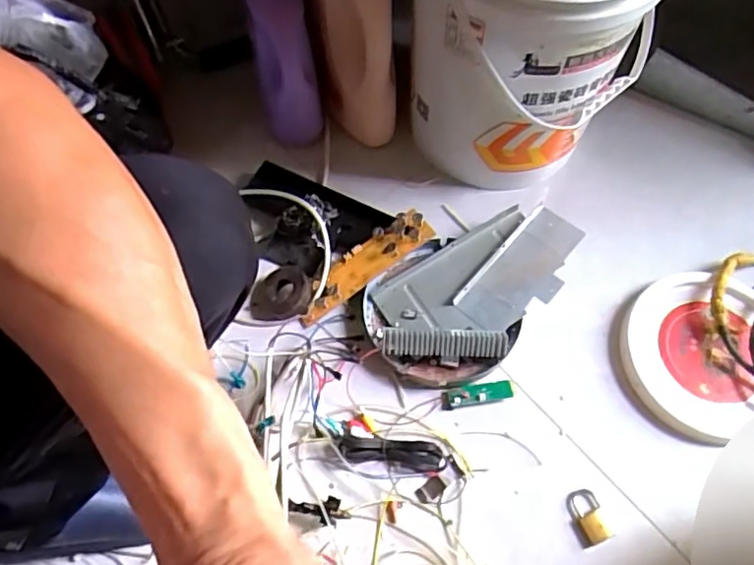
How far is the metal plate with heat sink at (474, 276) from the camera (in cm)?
79.2
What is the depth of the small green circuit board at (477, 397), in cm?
74.6
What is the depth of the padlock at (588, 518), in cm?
69.1
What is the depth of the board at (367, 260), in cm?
79.4
